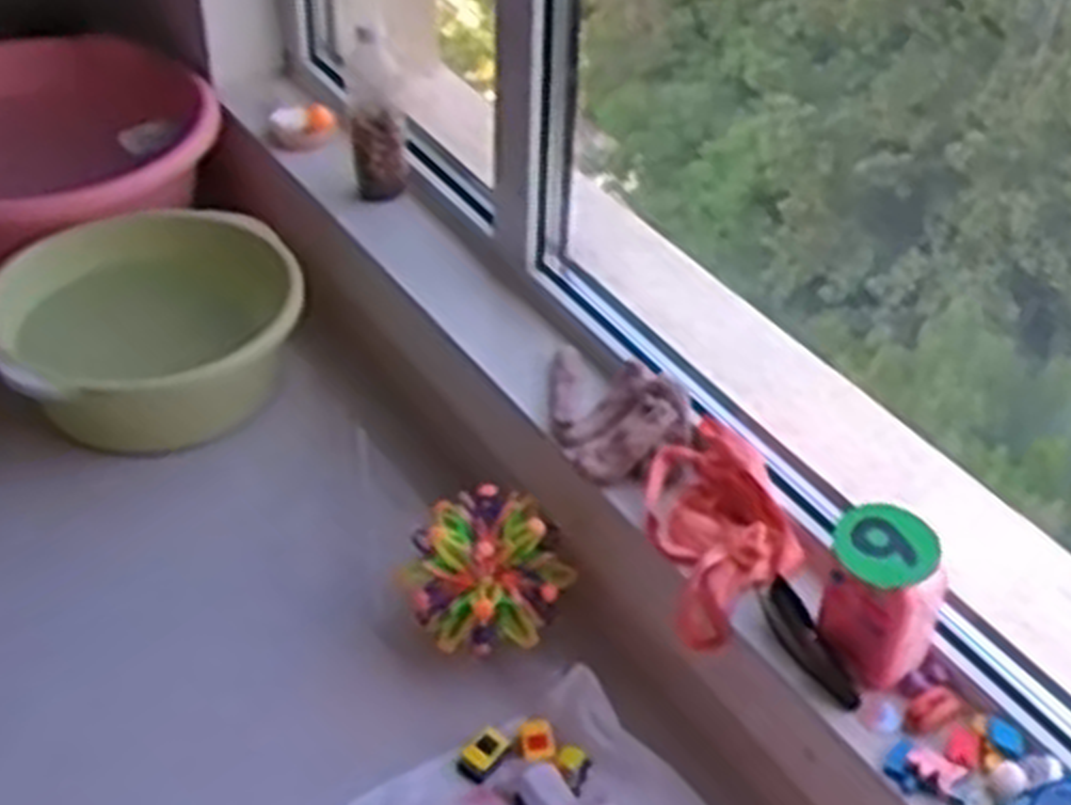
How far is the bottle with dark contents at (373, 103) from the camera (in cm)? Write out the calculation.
Edge pixels: (368, 25), (382, 202)
Real span ~ 22.8 cm
Apparent span = sqrt((382 - 368)**2 + (202 - 25)**2) = 178 px
Focal length ~ 1270 px
Distance = focal length * real span / apparent span = 1270 * 22.8 / 178 = 162.7 cm
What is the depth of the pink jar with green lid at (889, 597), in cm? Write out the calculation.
Edge pixels: (901, 507), (865, 691)
Real span ~ 16.4 cm
Apparent span = sqrt((901 - 865)**2 + (691 - 507)**2) = 187 px
Distance = focal length * real span / apparent span = 1270 * 16.4 / 187 = 111.4 cm
